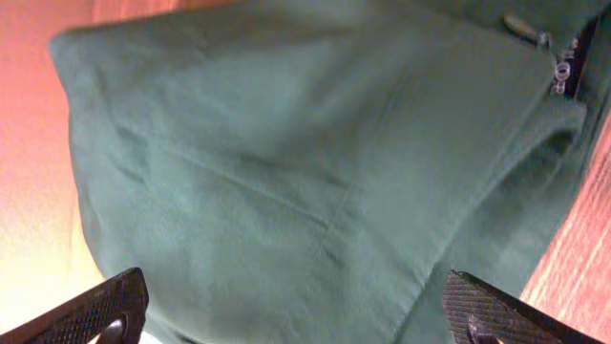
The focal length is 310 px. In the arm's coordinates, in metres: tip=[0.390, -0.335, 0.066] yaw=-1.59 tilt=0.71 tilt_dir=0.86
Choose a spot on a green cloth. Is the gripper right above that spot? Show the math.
Green cloth: pixel (329, 147)
Going straight down, the gripper lands at: (347, 260)
Offset right in the image ≈ -0.008 m
Offset up in the image ≈ 0.045 m
Image right, in the arm's axes = (cos(yaw), sin(yaw)) = (cos(-1.59), sin(-1.59)) = (-0.019, -1.000)
Image up, in the arm's axes = (-sin(yaw), cos(yaw)) = (1.000, -0.019)
Move = offset right · image right + offset up · image up = -0.008 · (-0.019, -1.000) + 0.045 · (1.000, -0.019) = (0.045, 0.007) m
Target = tip + move = (0.390, -0.335) + (0.045, 0.007) = (0.435, -0.328) m
Length of the move = √(0.045² + 0.007²) = 0.046 m
Lined up (within 0.02 m)? 0.046 ≥ 0.02, so no
